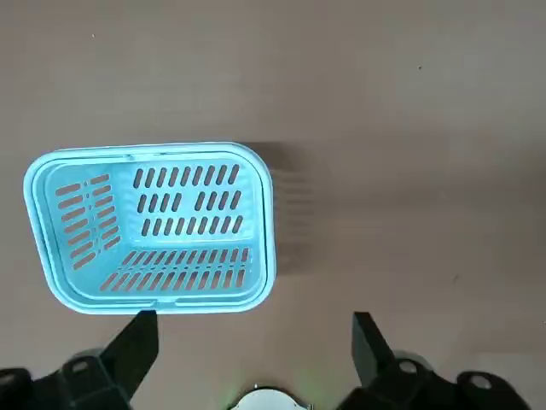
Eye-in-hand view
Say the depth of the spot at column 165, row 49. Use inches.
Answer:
Approx. 21.3 in.
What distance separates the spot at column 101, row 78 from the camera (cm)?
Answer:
Approx. 55.6 cm.
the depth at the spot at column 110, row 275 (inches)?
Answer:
Approx. 21.3 in.
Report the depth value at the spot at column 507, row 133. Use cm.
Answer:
Approx. 56.1 cm.
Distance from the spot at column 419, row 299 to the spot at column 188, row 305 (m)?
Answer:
Approx. 0.452 m.
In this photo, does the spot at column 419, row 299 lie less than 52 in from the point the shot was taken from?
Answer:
Yes.
